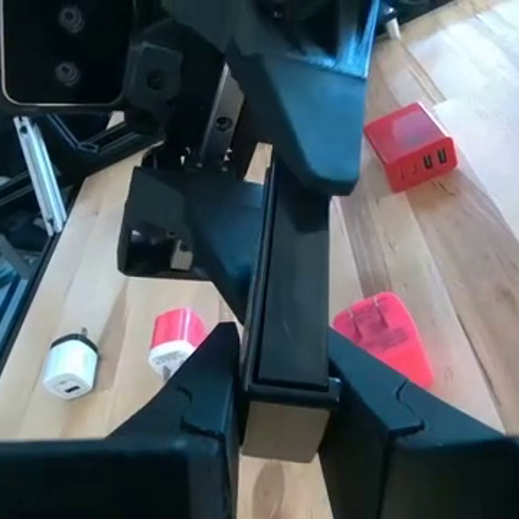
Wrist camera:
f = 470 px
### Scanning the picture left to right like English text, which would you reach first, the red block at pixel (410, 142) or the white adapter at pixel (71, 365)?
the white adapter

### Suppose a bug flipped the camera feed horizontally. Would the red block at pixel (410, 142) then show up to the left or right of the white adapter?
left

